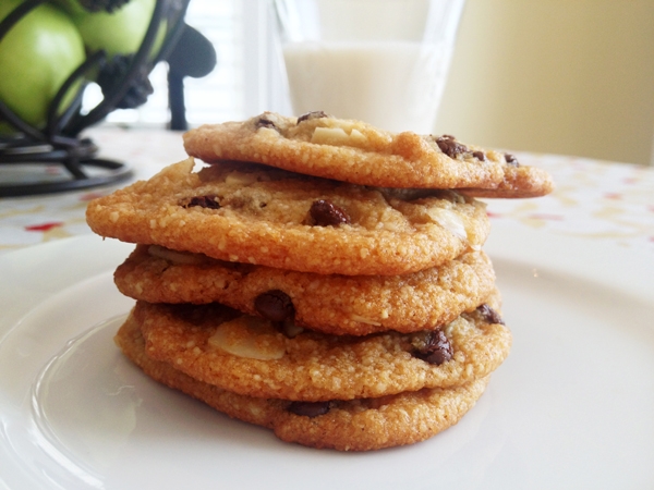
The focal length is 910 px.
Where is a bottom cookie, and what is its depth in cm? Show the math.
Position in the image: (321, 416)
Opposite edges: (118, 344), (455, 423)
Size in the image = √((455 - 118)² + (423 - 344)²) = 346 px
True size ≈ 6.6 cm
Distance from the camera = focal length × true size / size in the image = 910 × 6.6 / 346 = 17.4 cm
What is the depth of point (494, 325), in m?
0.20
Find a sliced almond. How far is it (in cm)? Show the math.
Position in the image: (250, 339)
Opposite edges: (214, 333), (285, 346)
Size in the image = √((285 - 214)² + (346 - 333)²) = 72 px
True size ≈ 1.4 cm
Distance from the camera = focal length × true size / size in the image = 910 × 1.4 / 72 = 17.7 cm
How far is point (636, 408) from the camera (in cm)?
18.4
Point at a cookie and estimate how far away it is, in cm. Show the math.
Position in the image: (289, 221)
Opposite edges: (89, 205), (485, 234)
Size in the image = √((485 - 89)² + (234 - 205)²) = 397 px
True size ≈ 7.9 cm
Distance from the camera = focal length × true size / size in the image = 910 × 7.9 / 397 = 18.1 cm
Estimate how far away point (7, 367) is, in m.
0.19
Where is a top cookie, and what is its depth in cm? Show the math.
Position in the image: (364, 155)
Opposite edges: (188, 132), (550, 181)
Size in the image = √((550 - 188)² + (181 - 132)²) = 365 px
True size ≈ 7.6 cm
Distance from the camera = focal length × true size / size in the image = 910 × 7.6 / 365 = 18.9 cm
